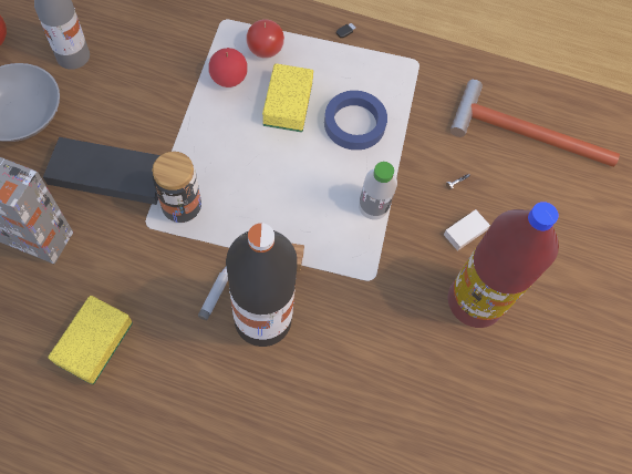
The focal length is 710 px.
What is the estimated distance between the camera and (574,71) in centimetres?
243.3

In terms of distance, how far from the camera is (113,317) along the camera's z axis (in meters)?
1.04

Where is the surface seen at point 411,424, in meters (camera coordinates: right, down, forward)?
(0.136, 0.268, 1.041)

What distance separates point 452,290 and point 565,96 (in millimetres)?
457

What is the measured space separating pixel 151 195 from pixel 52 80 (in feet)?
0.92

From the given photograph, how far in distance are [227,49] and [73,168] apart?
331mm

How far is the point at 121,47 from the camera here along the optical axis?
4.202 ft

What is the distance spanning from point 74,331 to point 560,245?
768 millimetres

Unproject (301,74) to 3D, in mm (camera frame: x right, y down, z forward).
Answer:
(-25, -283, 1230)

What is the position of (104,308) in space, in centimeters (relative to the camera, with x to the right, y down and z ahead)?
(-31.0, 10.5, 104.3)

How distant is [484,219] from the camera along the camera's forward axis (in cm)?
116.1

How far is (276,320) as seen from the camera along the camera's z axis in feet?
3.18

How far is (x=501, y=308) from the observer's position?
1021mm

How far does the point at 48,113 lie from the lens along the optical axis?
1.20 meters

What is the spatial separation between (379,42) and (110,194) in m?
0.57

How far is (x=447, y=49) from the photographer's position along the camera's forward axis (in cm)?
132.1

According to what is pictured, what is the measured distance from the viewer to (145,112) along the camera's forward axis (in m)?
1.23
